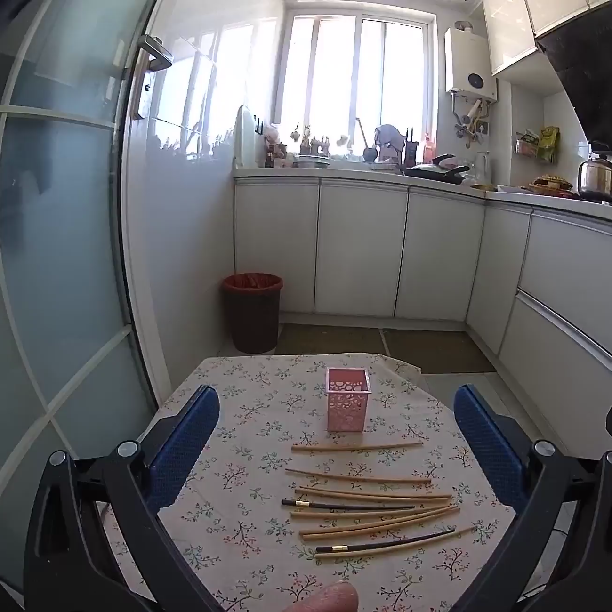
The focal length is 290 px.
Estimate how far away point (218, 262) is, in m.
1.144
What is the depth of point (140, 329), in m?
0.468
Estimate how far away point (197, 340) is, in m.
0.976
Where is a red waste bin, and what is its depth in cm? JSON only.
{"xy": [250, 296], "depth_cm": 110.0}
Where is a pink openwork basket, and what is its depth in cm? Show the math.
Location: (350, 396)
Edge pixels: (327, 399), (367, 399)
Span in pixels = 367 - 327 = 40 px
Actual span ~ 6.9 cm
Distance from the camera = focal length * actual span / span in pixels = 290 * 6.9 / 40 = 50.0 cm
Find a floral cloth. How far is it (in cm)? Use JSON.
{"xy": [229, 523], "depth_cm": 30.6}
